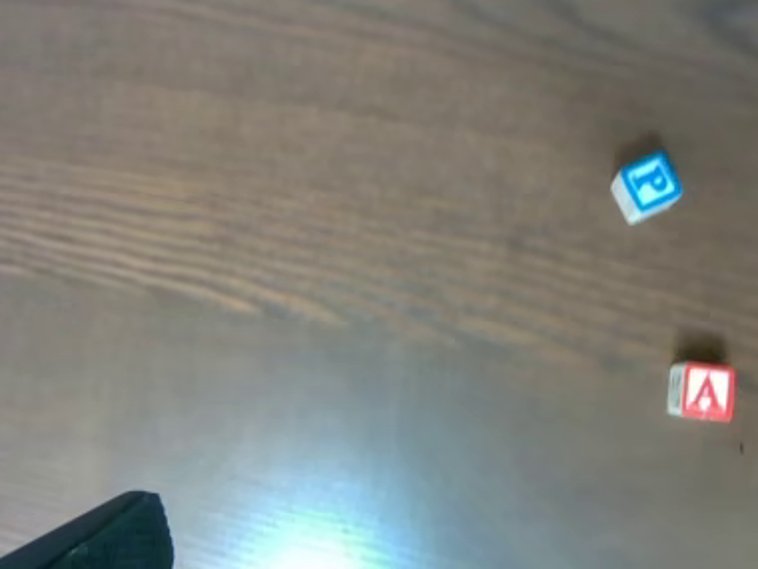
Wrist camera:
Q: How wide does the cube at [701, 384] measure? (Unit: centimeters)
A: 3.7cm
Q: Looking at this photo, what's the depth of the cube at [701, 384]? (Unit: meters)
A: 0.376m
